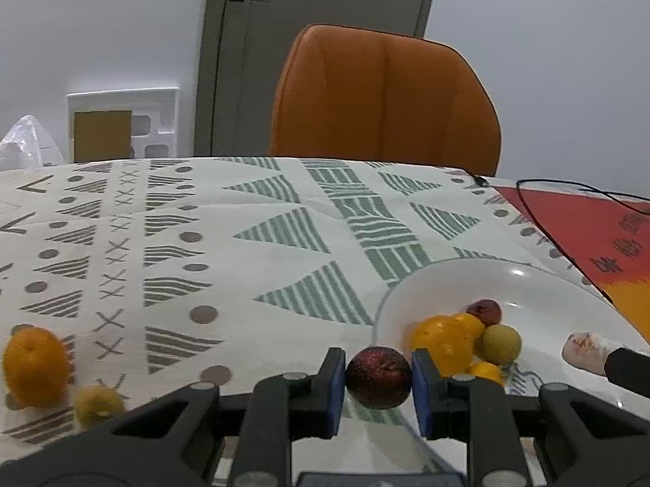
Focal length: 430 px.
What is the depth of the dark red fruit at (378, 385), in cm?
13.7
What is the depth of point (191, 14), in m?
1.223
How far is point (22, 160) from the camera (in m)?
1.024
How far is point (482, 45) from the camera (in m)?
1.261
